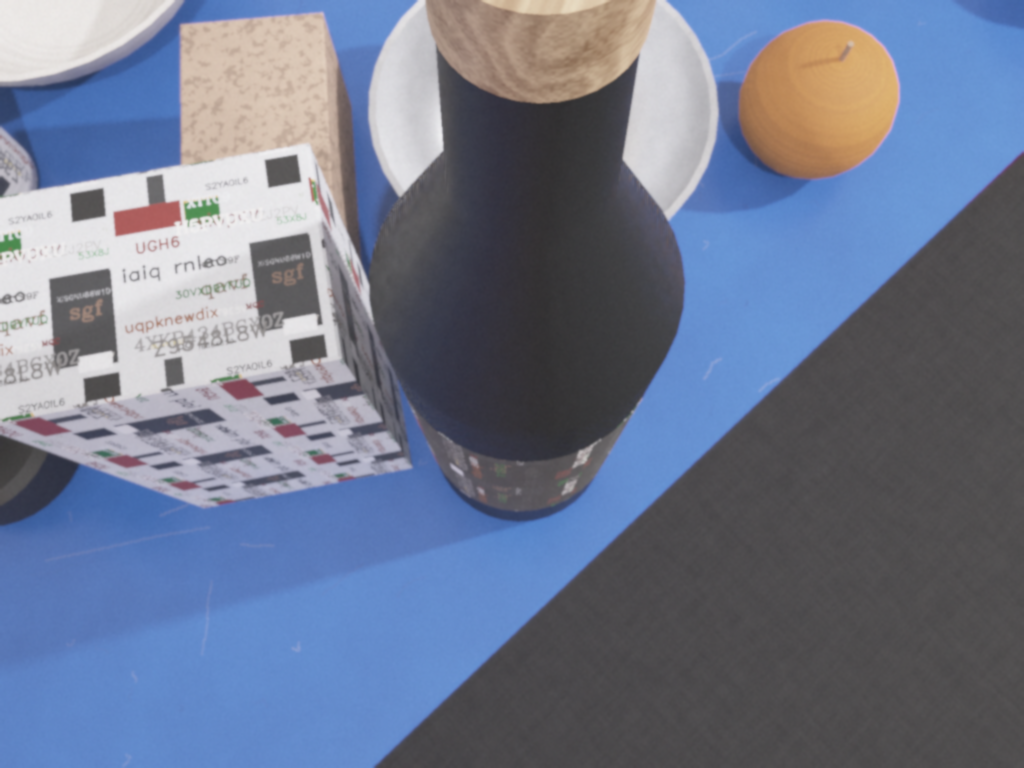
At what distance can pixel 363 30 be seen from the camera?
0.45 m

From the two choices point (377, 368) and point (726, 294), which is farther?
point (726, 294)

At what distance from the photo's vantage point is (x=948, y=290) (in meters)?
1.10

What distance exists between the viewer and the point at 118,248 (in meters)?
0.23

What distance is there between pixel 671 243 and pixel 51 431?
0.17m

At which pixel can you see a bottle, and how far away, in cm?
[528,254], 15.7 cm

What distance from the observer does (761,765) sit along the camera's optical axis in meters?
0.95

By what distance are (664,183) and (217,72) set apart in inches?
7.69

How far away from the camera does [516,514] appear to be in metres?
0.35

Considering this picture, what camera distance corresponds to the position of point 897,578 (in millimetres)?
1006

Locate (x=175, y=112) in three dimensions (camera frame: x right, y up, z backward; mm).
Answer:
(-165, 133, -432)

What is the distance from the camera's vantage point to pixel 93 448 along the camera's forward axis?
10.20 inches

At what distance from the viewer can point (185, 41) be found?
0.36 meters

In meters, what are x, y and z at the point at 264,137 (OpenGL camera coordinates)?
(-0.099, 0.098, -0.350)

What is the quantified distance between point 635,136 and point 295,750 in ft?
1.01

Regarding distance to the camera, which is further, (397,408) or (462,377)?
(397,408)

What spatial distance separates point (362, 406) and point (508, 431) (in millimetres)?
85

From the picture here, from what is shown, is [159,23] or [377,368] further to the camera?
[159,23]
